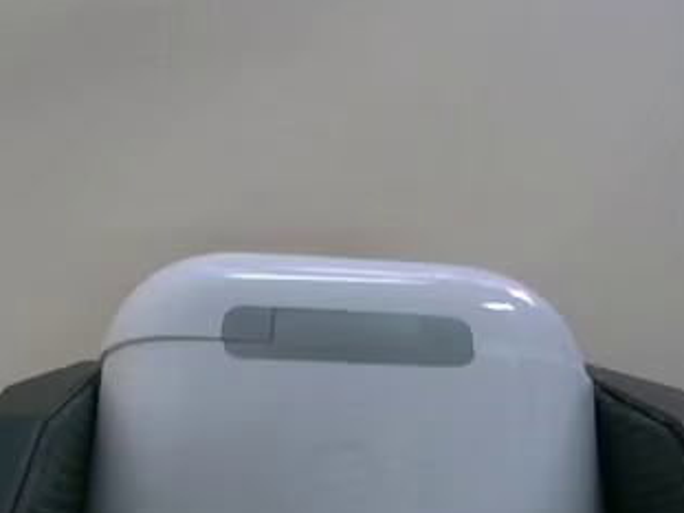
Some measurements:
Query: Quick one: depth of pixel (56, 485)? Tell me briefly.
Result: 73 mm.
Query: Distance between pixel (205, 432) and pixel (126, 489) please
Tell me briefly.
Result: Just about 9 mm.
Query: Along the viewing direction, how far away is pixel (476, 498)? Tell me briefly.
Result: Depth: 80 mm.
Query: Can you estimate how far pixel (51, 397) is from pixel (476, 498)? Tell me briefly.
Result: Approximately 42 mm.
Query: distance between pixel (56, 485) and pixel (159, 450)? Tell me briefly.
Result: About 11 mm.
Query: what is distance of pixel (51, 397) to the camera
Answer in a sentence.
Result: The depth is 82 mm.
